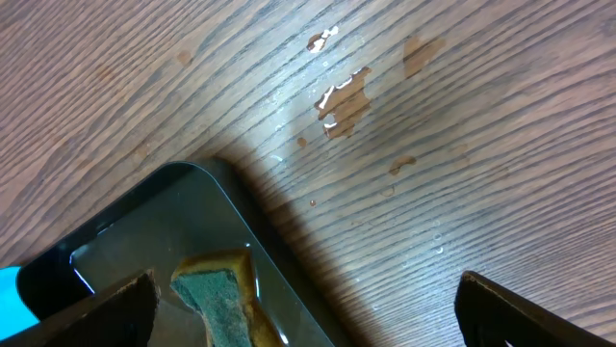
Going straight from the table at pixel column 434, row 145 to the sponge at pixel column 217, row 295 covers 17.5 centimeters.
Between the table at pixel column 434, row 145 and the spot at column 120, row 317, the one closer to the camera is the spot at column 120, row 317.
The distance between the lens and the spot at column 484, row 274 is 21.3 centimeters.
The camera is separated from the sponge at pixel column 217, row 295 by 21.3 centimeters.
